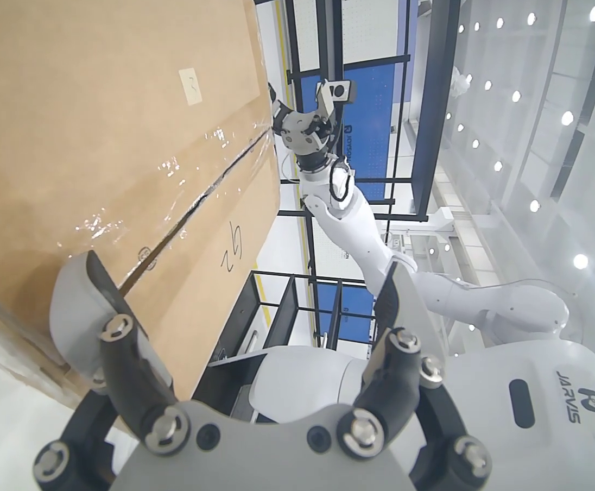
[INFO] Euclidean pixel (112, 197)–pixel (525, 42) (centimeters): 583.6
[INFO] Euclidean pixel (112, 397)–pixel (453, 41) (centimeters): 98.5
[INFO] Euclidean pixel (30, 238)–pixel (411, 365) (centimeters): 13.7
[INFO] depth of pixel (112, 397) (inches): 2.4
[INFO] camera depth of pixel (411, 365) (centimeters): 7.7
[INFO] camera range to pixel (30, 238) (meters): 0.082
